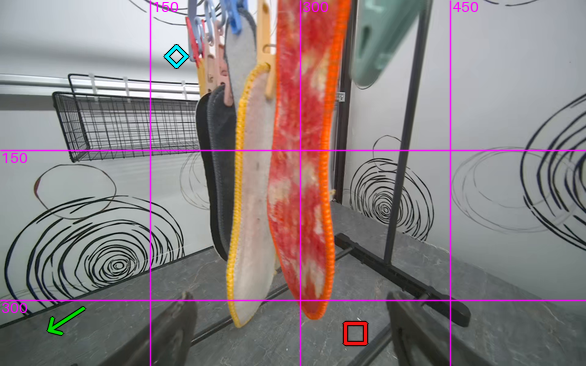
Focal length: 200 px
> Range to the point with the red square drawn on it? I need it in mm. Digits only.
364
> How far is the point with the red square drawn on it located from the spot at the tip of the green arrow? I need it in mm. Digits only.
566
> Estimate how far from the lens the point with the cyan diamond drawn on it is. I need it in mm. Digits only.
470
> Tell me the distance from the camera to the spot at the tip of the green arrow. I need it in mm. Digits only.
379
